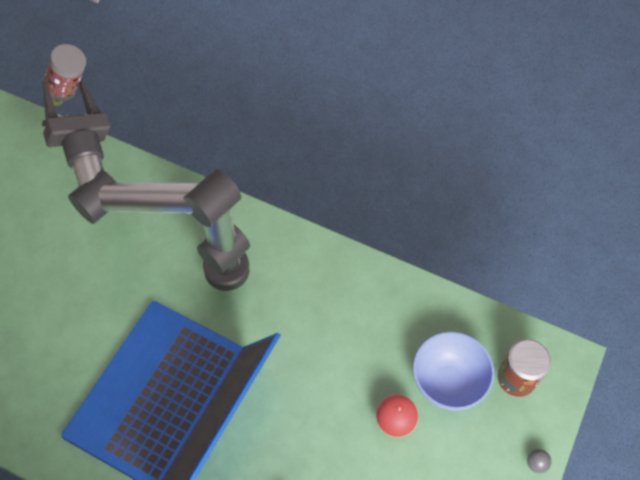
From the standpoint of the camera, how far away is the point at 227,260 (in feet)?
5.51

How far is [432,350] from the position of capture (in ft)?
5.61

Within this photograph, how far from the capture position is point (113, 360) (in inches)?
66.83

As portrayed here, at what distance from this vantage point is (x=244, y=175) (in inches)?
106.66

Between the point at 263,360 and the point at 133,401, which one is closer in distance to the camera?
the point at 263,360

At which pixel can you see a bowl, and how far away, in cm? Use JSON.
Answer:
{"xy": [453, 371], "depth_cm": 171.4}

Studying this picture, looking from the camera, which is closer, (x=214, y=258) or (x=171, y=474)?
(x=171, y=474)

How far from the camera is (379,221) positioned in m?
2.65

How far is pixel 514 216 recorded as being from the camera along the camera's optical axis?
2672 mm

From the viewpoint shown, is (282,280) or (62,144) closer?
(62,144)

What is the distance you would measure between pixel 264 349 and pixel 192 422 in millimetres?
215

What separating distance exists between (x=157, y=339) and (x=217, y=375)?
134 mm

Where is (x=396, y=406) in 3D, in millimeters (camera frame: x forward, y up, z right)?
(1615, -290, 133)

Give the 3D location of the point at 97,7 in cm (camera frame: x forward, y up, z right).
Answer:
(298.0, 74.7, -71.5)

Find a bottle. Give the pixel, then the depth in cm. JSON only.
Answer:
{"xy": [64, 72], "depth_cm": 163.6}

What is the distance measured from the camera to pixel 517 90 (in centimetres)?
287.6

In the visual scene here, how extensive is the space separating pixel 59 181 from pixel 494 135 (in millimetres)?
1412

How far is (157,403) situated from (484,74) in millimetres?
1685

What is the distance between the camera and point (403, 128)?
2.80 metres
